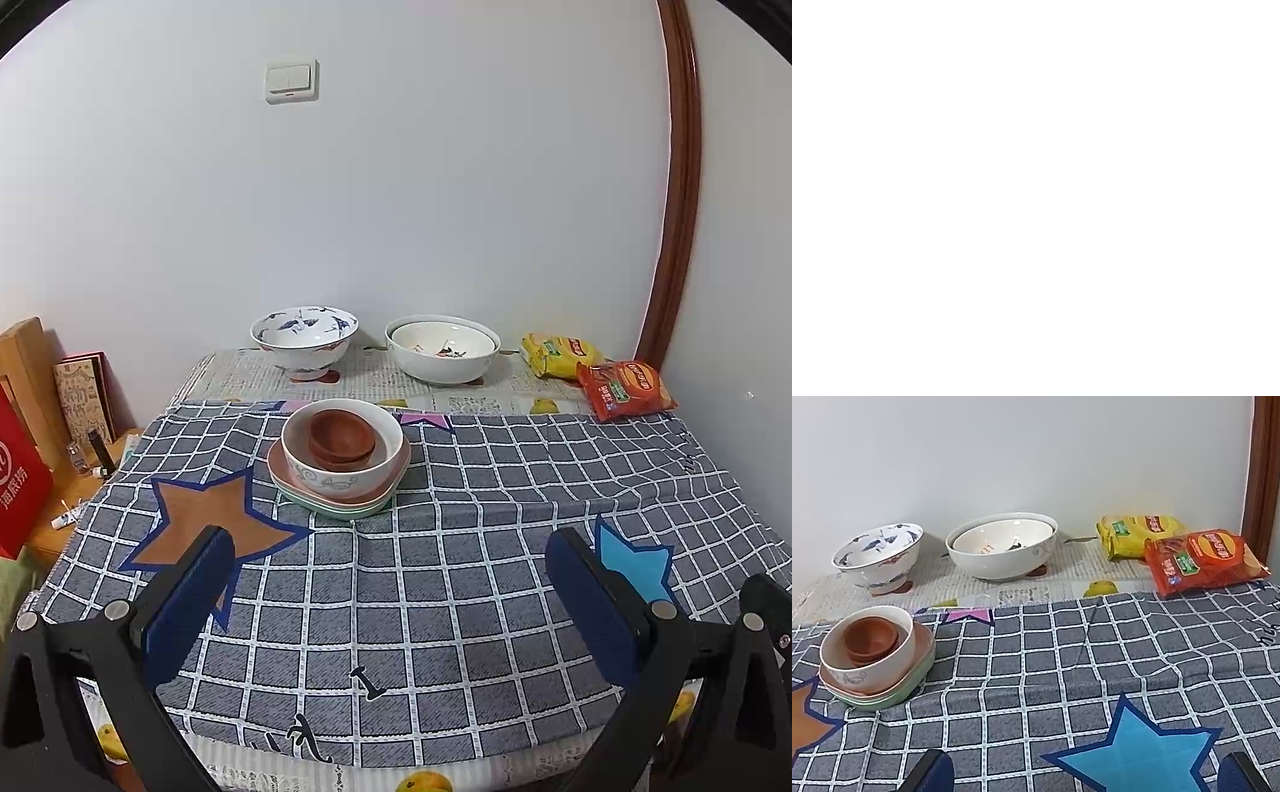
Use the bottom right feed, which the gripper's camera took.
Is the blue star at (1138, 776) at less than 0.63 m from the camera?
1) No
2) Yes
2)
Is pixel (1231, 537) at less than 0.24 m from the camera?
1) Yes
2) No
2)
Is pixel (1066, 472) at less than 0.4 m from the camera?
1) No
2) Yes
1)
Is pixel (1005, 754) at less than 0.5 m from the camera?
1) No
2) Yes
2)
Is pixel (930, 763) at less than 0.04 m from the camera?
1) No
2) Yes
1)
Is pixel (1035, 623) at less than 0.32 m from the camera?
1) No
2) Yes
1)
